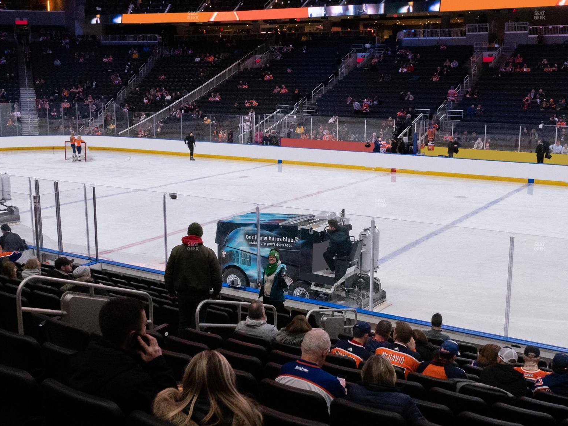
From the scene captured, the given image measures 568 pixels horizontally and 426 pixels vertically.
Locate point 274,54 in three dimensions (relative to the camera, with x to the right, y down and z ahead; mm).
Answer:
(-566, -9904, 42529)

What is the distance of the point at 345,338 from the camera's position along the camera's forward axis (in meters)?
7.43

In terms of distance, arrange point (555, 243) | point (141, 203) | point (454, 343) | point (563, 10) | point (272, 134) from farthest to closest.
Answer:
1. point (563, 10)
2. point (272, 134)
3. point (141, 203)
4. point (555, 243)
5. point (454, 343)

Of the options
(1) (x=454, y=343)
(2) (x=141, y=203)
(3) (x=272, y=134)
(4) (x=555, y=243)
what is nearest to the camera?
(1) (x=454, y=343)

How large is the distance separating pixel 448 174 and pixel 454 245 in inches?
671

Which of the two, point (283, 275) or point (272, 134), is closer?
point (283, 275)

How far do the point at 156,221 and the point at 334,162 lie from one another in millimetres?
17561

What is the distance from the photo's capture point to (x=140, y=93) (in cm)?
4209

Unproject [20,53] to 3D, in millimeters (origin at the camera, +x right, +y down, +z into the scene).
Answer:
(-17405, -10530, 44840)

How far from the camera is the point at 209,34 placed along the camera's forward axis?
49.9 m

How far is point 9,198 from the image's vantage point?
41.4ft

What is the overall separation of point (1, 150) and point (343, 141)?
17.2 meters

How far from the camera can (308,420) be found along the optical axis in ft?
11.2

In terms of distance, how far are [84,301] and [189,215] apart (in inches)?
230

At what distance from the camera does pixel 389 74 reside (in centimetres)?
3583

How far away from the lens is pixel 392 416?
3.43 m

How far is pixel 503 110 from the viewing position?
30.5 meters

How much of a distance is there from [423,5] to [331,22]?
11147 millimetres

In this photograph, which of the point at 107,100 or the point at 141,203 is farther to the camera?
the point at 107,100

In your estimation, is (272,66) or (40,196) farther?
(272,66)

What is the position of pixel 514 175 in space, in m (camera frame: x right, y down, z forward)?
(8.34, -1.35, 24.66)

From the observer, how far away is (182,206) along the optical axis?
1164cm

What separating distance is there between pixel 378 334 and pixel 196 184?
56.7ft
